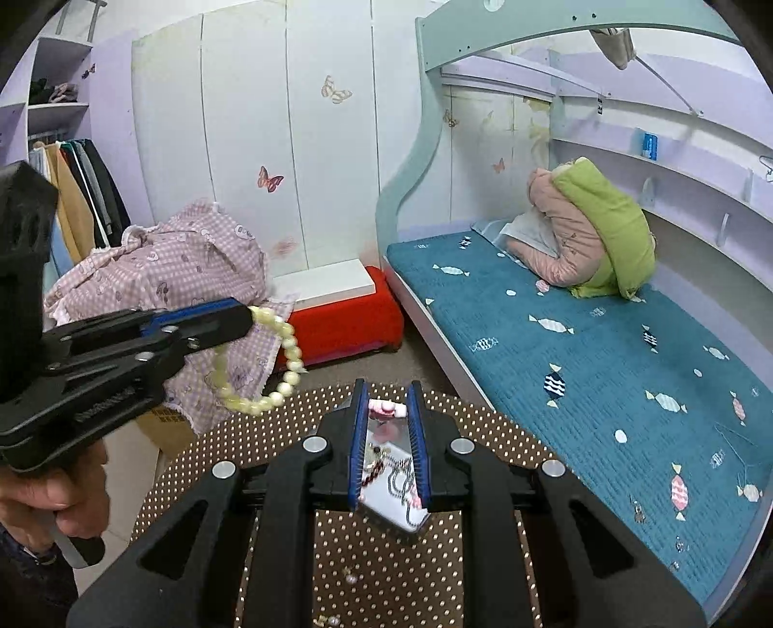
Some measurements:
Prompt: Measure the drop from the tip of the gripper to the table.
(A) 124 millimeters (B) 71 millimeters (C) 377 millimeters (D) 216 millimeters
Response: D

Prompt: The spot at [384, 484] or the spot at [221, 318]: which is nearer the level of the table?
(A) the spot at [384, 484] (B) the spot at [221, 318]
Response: A

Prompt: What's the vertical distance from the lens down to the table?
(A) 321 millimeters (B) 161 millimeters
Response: A

